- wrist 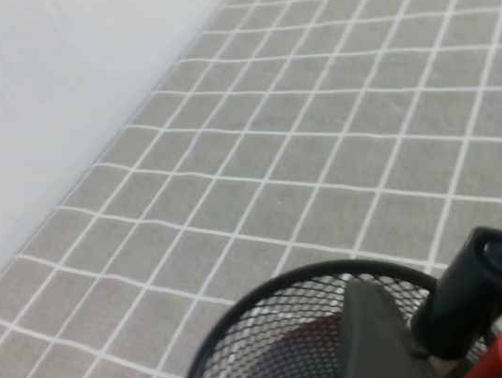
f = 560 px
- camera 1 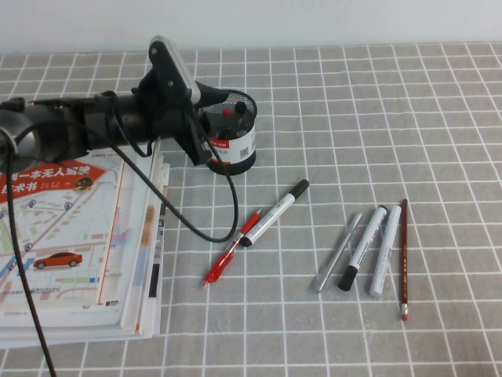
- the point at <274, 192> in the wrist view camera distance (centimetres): 36.0
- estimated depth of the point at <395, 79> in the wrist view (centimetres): 40.3
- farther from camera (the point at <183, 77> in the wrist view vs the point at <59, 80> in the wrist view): point at <183, 77> in the wrist view
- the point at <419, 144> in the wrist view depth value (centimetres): 34.9
